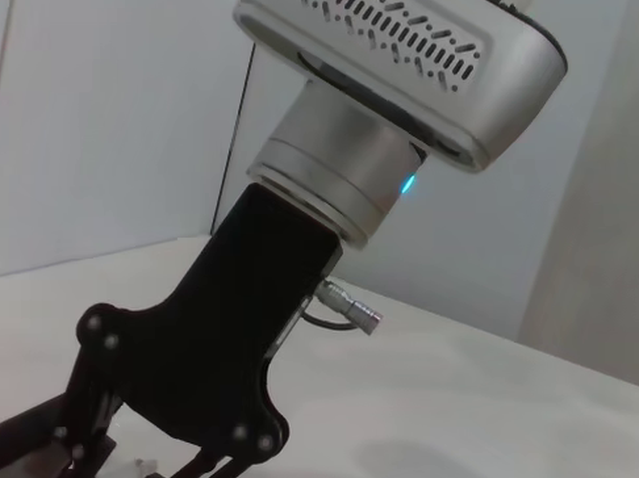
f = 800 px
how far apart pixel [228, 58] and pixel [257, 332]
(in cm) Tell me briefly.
Roughly 66.3 centimetres in a straight line.
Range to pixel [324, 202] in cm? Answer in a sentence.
I'd estimate 27.2 centimetres.
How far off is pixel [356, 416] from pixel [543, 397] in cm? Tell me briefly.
~23.2 centimetres
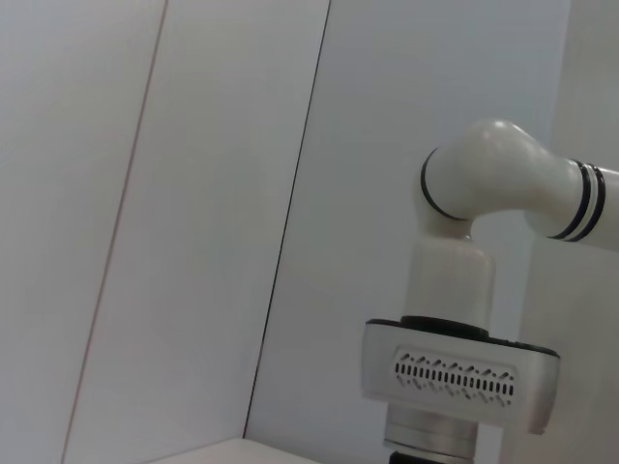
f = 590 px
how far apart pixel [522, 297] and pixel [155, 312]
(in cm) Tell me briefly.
Roughly 52.0 centimetres in a straight line.
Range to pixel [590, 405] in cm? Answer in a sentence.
I'd estimate 156.0 centimetres.
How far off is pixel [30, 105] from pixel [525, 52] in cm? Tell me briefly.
~70.9 centimetres
